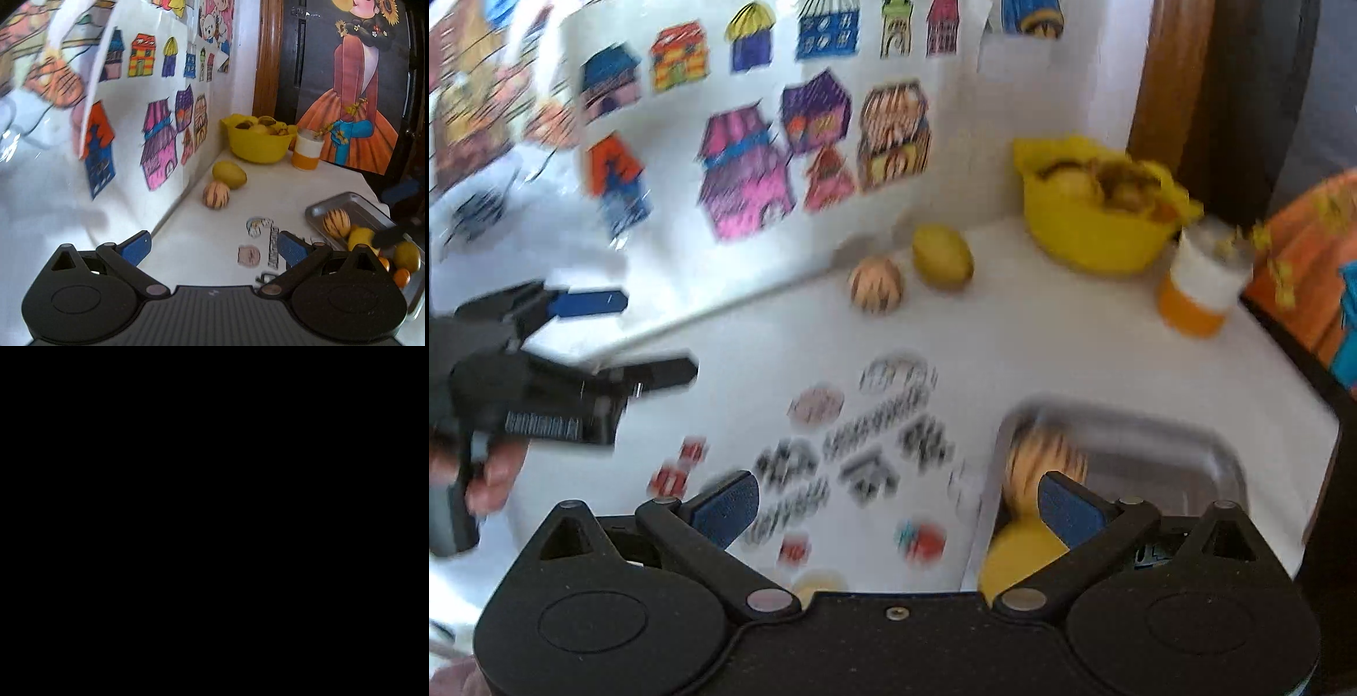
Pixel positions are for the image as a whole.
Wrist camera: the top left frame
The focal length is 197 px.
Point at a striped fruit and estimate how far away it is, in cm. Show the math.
Location: (216, 197)
Edges: (213, 209), (220, 181)
Size in pixels = √((220 - 213)² + (209 - 181)²) = 29 px
Actual size ≈ 5.0 cm
Depth = focal length × actual size / size in pixels = 197 × 5.0 / 29 = 34.0 cm
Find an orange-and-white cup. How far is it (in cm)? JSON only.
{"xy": [307, 152], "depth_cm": 49.5}
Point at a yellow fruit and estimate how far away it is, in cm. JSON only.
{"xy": [230, 174], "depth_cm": 39.2}
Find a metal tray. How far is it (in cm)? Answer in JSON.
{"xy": [353, 202], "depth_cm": 38.8}
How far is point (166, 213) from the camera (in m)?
0.310
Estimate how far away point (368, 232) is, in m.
0.235
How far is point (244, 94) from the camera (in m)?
0.608
